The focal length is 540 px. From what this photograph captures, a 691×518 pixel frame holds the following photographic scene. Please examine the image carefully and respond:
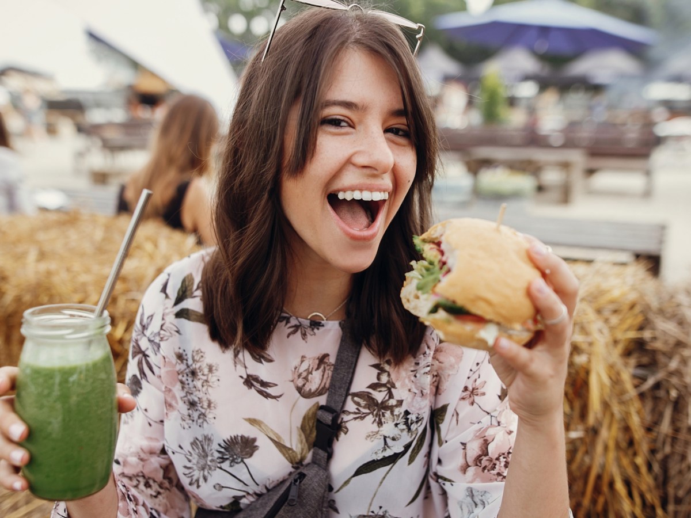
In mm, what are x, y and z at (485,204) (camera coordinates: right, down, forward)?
(2009, -780, 7672)

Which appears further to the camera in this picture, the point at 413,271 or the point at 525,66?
the point at 525,66

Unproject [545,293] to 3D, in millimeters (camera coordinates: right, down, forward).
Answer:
(422, 72, 1130)

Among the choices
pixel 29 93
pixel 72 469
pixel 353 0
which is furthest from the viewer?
pixel 29 93

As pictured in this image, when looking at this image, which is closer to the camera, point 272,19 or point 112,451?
point 112,451

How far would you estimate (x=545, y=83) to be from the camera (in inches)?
901

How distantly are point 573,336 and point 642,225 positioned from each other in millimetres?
3031

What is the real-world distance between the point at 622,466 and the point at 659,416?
0.97 ft

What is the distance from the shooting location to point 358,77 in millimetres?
1514

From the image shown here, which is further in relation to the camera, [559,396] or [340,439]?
[340,439]

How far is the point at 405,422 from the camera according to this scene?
167 cm

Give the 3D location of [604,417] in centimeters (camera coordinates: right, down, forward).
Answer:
(118, 72, 244)

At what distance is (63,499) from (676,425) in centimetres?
253

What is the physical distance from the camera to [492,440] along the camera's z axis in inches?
61.7

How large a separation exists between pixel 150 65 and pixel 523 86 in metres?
29.4

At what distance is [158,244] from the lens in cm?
358

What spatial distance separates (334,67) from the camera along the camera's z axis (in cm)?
151

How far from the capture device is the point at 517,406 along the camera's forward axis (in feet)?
4.17

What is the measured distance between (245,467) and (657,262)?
4038 millimetres

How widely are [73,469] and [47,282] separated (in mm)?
2011

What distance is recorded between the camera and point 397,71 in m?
1.54

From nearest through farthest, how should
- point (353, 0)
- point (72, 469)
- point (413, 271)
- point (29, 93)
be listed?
point (72, 469), point (413, 271), point (353, 0), point (29, 93)

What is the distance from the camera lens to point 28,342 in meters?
1.19
